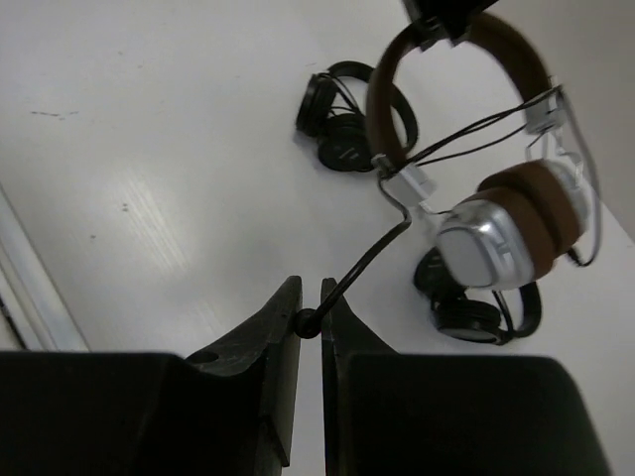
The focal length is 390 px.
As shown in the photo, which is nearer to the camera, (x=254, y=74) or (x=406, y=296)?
(x=406, y=296)

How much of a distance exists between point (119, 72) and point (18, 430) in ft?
1.61

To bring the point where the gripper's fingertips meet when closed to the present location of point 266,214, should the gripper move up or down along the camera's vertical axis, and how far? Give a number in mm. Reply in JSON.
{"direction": "up", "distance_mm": 42}

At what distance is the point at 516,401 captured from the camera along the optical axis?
0.03 metres

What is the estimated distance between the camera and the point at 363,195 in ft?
1.56

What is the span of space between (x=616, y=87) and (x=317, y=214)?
1.484ft

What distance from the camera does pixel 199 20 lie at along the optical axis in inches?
19.10

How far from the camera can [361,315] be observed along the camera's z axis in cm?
42.4

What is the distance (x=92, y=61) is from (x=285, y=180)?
9.72 inches

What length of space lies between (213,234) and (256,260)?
2.02 inches

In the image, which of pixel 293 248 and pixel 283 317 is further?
pixel 293 248

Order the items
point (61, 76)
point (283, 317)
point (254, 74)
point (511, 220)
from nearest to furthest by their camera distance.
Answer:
point (283, 317), point (511, 220), point (61, 76), point (254, 74)

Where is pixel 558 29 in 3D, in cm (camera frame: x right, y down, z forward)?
(33.2, -29.5, 55.0)

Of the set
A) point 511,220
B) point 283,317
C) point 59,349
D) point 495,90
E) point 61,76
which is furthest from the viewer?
point 495,90

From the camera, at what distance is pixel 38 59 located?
0.41m

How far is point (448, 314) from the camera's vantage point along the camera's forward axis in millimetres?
408

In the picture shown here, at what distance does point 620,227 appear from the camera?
23.78 inches

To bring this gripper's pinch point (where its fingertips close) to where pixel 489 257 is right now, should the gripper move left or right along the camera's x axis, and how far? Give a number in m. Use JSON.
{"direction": "right", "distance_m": 0.110}

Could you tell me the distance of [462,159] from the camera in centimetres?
54.7

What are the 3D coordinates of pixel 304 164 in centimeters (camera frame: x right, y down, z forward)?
(-2.6, -8.5, 46.5)

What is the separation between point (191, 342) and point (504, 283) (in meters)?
0.28

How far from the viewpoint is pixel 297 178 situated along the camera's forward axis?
1.494ft

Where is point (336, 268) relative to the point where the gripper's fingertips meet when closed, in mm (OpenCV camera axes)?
(18, 18, 284)

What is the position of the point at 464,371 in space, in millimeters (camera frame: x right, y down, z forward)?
(12, 12, 33)

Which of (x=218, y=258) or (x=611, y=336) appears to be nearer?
(x=218, y=258)

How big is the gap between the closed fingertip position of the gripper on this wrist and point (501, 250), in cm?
15.2

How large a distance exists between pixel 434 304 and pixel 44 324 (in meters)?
0.37
